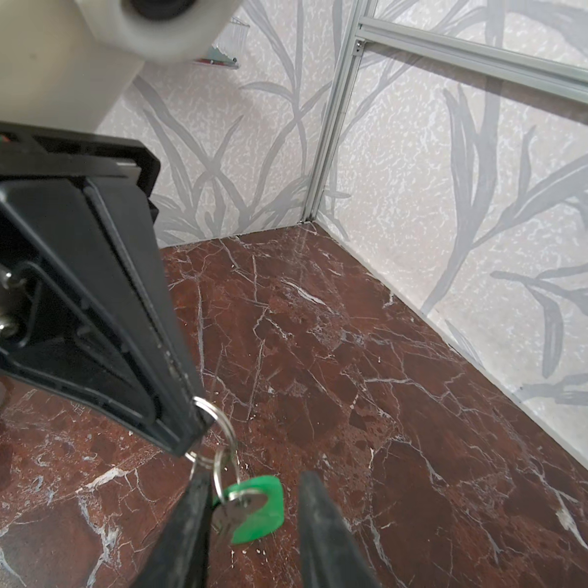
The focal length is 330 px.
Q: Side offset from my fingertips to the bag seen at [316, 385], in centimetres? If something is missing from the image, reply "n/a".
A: n/a
